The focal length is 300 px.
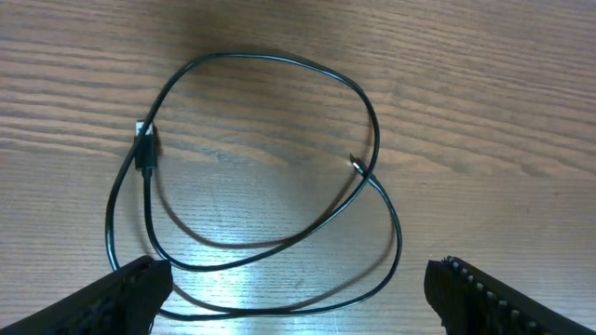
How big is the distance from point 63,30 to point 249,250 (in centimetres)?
22.4

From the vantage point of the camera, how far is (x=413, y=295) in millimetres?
299

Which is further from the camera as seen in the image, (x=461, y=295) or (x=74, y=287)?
(x=74, y=287)

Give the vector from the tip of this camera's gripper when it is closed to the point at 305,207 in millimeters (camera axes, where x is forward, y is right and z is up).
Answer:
(176, 6, -1)

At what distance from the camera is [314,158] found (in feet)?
0.879

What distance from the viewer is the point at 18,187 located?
229 mm

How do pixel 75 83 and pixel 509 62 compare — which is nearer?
pixel 75 83

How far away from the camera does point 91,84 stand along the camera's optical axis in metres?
0.231

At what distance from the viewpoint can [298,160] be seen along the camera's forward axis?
26.6 centimetres

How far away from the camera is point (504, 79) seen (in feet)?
0.967

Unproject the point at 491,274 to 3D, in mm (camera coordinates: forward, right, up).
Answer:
(314, 200, -111)

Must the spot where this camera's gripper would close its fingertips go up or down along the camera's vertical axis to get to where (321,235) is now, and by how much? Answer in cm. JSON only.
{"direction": "down", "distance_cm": 2.8}

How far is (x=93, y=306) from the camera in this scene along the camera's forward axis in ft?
0.226

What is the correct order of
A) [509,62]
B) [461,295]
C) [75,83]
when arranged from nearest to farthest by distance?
[461,295] → [75,83] → [509,62]

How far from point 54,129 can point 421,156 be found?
309mm

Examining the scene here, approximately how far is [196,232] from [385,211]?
0.171 metres

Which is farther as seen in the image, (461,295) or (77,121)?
(77,121)

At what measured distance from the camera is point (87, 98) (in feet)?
0.759

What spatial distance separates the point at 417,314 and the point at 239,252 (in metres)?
0.190

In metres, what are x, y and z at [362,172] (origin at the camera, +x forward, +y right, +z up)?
(0.276, 0.057, -0.004)

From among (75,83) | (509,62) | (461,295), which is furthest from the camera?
(509,62)

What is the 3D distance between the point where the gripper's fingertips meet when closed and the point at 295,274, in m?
0.191

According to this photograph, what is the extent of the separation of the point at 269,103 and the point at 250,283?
159 mm

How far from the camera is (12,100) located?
0.223m

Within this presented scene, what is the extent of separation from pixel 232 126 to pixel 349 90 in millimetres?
107

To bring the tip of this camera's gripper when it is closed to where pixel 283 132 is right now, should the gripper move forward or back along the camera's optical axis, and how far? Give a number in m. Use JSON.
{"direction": "forward", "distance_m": 0.166}

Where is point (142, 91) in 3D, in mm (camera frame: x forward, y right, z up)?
(238, -125, 61)
